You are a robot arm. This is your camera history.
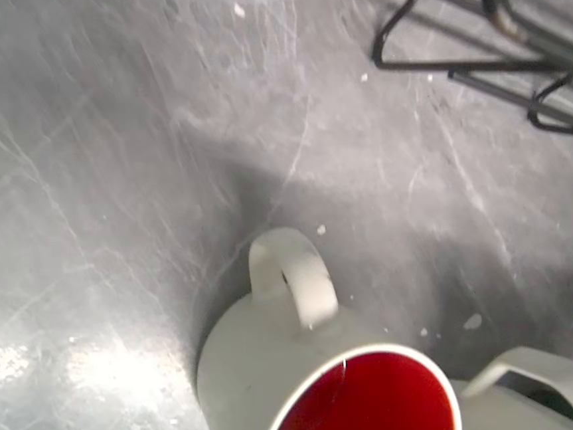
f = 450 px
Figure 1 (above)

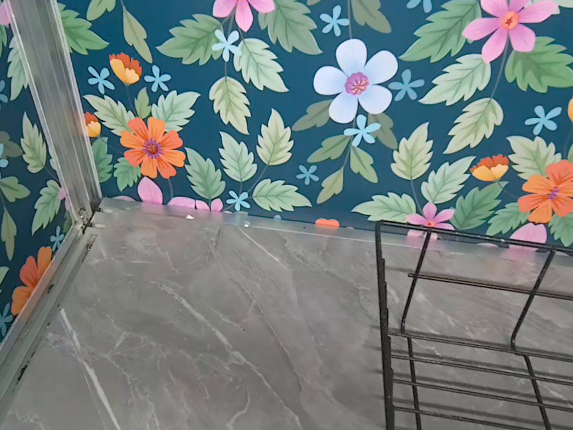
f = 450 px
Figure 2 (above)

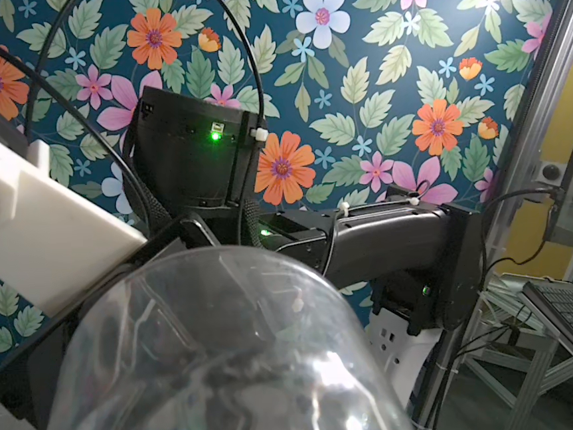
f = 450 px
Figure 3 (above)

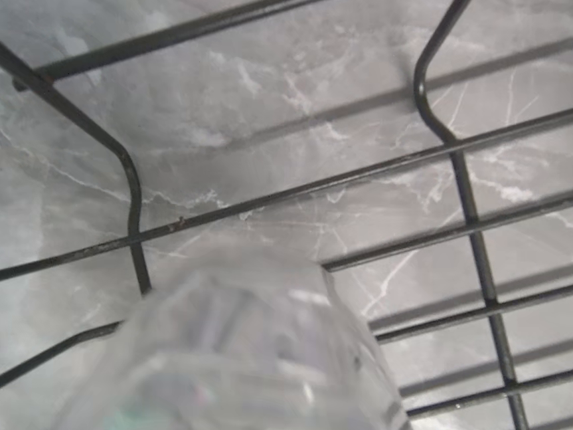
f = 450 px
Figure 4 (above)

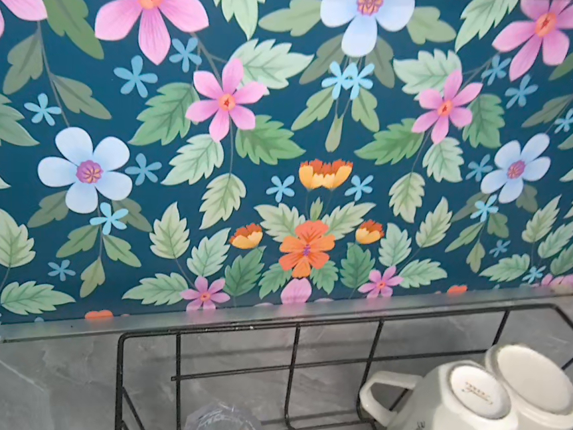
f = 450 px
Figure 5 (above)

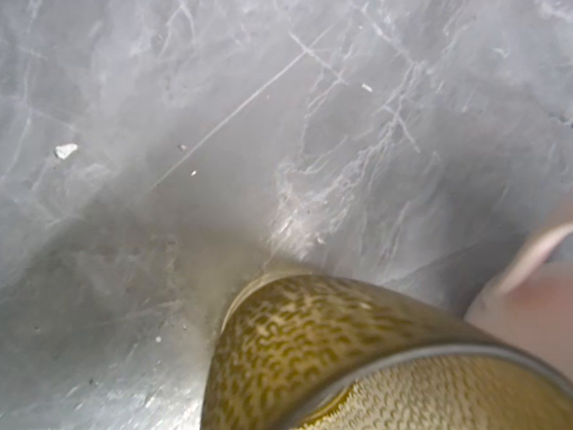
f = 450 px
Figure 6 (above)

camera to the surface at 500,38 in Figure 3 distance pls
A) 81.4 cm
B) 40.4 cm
A) 81.4 cm
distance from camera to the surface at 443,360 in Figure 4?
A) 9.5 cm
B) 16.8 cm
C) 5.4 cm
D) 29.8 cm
B) 16.8 cm
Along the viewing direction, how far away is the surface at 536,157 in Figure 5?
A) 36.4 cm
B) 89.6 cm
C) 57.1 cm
C) 57.1 cm
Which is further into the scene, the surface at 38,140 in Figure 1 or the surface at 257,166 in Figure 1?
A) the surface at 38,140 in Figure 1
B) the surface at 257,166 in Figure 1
B) the surface at 257,166 in Figure 1
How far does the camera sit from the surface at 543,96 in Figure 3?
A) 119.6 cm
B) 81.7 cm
B) 81.7 cm
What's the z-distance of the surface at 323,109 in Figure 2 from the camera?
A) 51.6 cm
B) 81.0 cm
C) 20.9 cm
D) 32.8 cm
A) 51.6 cm
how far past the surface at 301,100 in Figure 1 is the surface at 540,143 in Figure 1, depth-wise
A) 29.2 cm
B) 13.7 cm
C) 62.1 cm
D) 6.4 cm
D) 6.4 cm
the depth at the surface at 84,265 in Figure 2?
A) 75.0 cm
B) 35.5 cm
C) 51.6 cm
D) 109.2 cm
C) 51.6 cm
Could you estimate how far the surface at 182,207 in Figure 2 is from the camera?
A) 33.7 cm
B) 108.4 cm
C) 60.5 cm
C) 60.5 cm
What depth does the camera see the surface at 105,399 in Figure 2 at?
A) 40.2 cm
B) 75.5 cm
A) 40.2 cm
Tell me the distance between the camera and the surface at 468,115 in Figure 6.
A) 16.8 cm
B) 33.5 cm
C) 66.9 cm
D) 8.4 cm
A) 16.8 cm
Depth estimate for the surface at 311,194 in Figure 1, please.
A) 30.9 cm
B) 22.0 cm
B) 22.0 cm
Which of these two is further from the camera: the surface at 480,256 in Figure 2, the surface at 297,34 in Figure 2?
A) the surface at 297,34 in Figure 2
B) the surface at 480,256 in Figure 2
B) the surface at 480,256 in Figure 2
